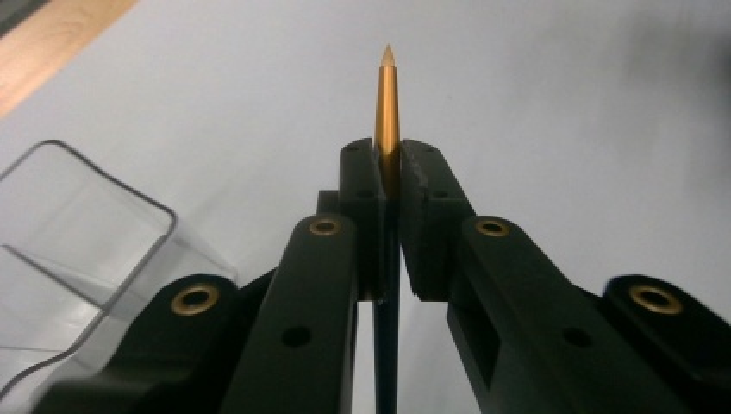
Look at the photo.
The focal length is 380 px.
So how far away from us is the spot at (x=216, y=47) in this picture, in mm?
It's roughly 308 mm from the lens.
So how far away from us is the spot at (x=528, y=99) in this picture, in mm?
It's roughly 291 mm from the lens.
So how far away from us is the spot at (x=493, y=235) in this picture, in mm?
It's roughly 77 mm from the lens.
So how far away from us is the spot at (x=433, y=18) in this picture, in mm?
It's roughly 326 mm from the lens.
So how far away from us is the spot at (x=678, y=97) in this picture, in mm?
It's roughly 296 mm from the lens.
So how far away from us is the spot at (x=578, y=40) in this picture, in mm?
It's roughly 320 mm from the lens.
